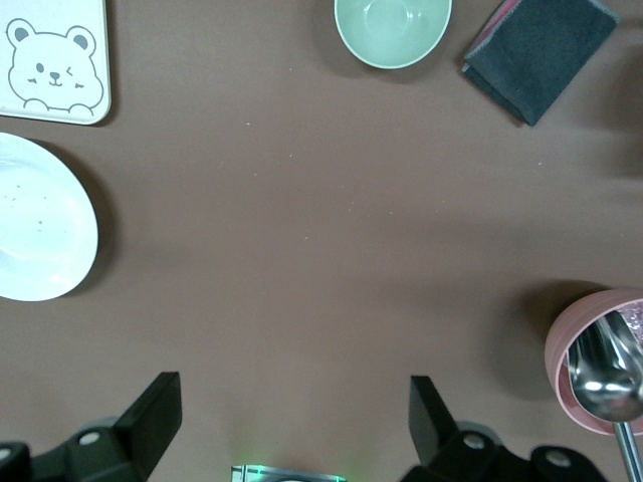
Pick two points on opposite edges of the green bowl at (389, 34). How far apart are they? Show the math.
Real span: about 11.0 cm
Opposite edges: (340, 34), (442, 34)
Span in the image = 442 - 340 = 102 px
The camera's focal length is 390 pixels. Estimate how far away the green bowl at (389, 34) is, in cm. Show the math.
Distance from the camera = focal length * real span / span in the image = 390 * 11.0 / 102 = 42.1 cm
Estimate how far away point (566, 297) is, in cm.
54.3
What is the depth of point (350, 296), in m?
0.552
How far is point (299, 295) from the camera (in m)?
0.553
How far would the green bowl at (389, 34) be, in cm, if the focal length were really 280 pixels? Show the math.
Distance from the camera = focal length * real span / span in the image = 280 * 11.0 / 102 = 30.2 cm
